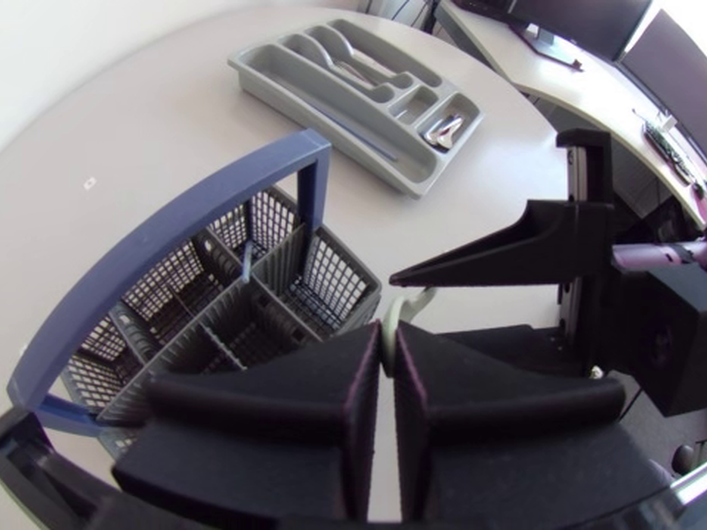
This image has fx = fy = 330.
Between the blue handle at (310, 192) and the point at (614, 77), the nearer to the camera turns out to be the blue handle at (310, 192).
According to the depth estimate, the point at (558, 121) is 62.1 inches from the camera.
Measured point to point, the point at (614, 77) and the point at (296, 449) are 83.0 inches apart.
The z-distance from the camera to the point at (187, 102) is 16.9 inches.
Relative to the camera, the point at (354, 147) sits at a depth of 15.8 inches.
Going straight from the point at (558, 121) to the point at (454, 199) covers 67.9 inches.
